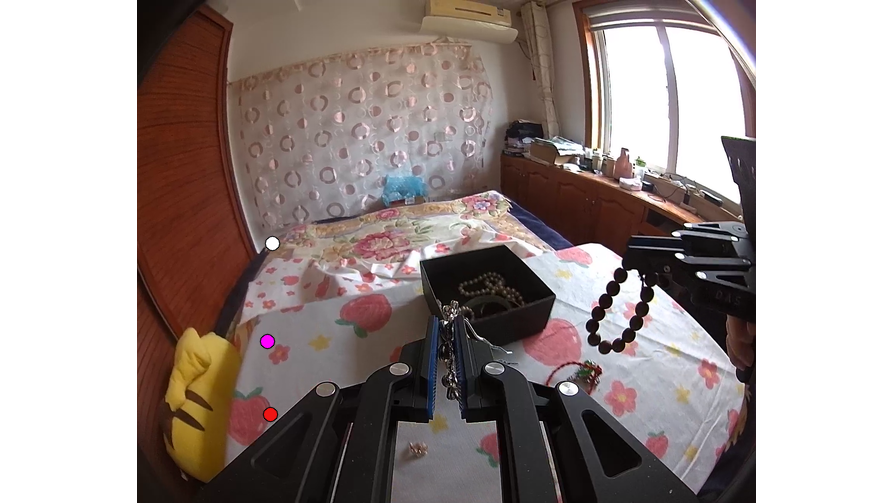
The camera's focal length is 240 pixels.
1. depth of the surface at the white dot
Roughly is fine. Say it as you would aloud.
one hundred six centimetres
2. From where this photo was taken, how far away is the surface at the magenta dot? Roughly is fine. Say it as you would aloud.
twenty-six centimetres
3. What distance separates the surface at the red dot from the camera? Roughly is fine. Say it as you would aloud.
seventeen centimetres
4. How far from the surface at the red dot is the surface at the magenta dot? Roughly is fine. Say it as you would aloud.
twelve centimetres
